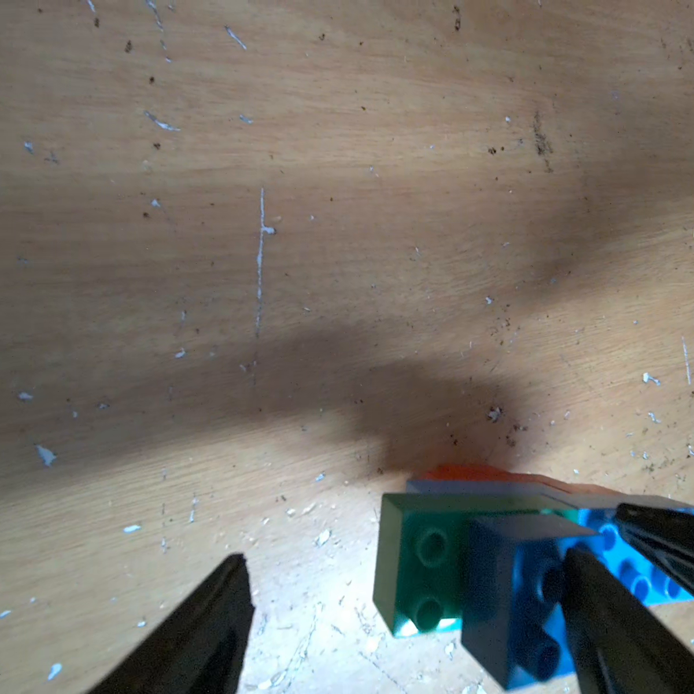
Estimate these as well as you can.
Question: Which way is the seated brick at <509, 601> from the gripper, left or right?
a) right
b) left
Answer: a

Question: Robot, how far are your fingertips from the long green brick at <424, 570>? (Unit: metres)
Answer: 0.007 metres

